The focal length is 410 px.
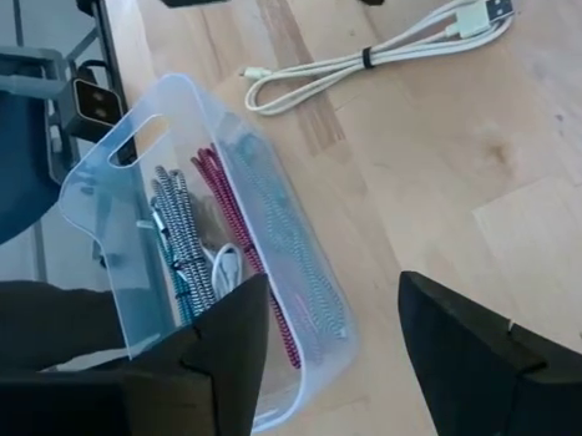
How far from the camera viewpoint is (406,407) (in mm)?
223

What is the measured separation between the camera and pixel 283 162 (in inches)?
11.27

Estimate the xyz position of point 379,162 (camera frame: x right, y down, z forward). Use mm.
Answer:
(55, -34, 249)

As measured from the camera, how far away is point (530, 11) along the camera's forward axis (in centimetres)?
21.4

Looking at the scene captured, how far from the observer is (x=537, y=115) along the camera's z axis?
8.13 inches

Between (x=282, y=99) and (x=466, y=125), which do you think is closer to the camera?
(x=466, y=125)

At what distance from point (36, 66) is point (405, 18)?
51.59 inches

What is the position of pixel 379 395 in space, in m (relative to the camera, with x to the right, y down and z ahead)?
(0.051, 0.103, 0.232)

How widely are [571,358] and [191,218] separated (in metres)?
0.252

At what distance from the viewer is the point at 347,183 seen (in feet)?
0.848

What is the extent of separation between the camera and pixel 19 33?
2.478m

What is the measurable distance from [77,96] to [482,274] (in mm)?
345

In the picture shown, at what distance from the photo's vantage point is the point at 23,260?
2.059 m

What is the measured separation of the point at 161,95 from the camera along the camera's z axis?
24.5 cm

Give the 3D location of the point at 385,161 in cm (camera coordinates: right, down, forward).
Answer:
(5.8, -3.5, 24.7)

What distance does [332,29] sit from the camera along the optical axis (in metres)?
0.279

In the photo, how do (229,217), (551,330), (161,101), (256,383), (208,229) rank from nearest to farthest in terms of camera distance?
(256,383), (551,330), (161,101), (229,217), (208,229)

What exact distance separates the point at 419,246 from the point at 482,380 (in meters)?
0.169

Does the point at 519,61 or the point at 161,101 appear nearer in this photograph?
the point at 519,61

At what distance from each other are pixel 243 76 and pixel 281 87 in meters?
0.039

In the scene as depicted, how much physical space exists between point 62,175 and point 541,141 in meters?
1.223

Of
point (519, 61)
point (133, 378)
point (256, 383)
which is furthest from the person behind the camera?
point (519, 61)
